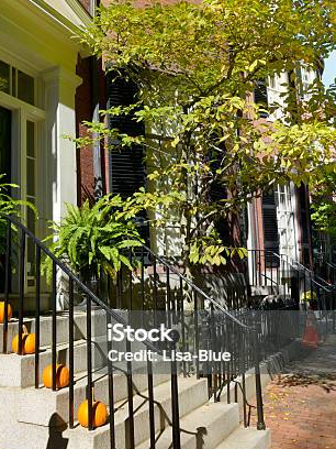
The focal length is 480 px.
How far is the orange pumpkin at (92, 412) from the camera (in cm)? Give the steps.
Endpoints: (76, 413), (108, 413)
Real size ≈ 22.2 cm
Apparent size = 108 − 76 = 32 px
Depth = focal length × real size ÷ apparent size = 480 × 22.2 ÷ 32 = 333.0 cm
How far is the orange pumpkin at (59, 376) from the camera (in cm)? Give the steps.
Endpoints: (41, 376), (69, 376)
Real size ≈ 21.0 cm
Apparent size = 69 − 41 = 28 px
Depth = focal length × real size ÷ apparent size = 480 × 21.0 ÷ 28 = 360.0 cm
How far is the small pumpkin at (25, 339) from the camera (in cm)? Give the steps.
Endpoints: (23, 324), (23, 355)
Real size ≈ 24.3 cm
Apparent size = 355 − 324 = 31 px
Depth = focal length × real size ÷ apparent size = 480 × 24.3 ÷ 31 = 376.3 cm
